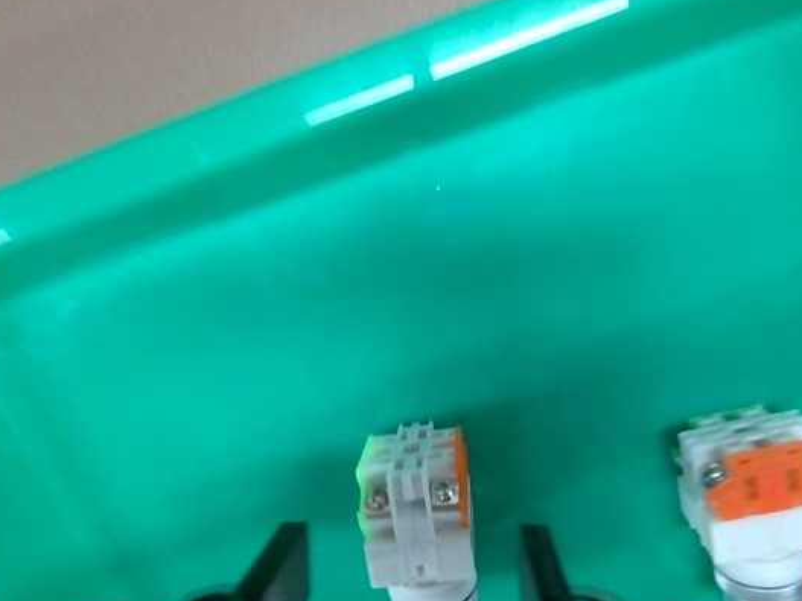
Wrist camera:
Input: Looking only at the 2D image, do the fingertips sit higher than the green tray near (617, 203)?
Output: no
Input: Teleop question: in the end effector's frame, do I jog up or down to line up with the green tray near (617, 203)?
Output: up
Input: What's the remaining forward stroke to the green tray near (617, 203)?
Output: 1.0 centimeters
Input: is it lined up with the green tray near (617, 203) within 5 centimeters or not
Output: no
